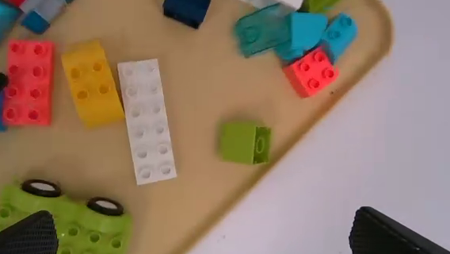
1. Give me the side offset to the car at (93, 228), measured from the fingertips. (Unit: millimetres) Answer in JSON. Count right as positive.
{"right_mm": -80}
